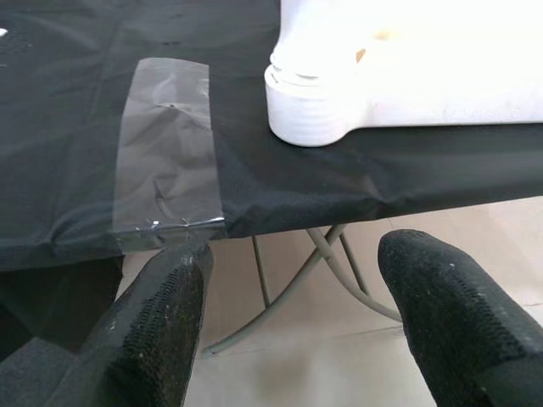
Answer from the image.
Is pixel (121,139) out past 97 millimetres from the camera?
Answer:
Yep.
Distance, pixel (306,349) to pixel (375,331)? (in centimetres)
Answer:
It's about 17.0 centimetres.
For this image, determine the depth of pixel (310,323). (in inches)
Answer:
Roughly 32.9 inches from the viewpoint.
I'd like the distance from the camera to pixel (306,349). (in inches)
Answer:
I'd estimate 31.4 inches.
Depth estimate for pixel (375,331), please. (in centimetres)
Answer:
Looks like 81.5 centimetres.
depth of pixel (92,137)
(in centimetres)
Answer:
Estimated at 22.1 centimetres.
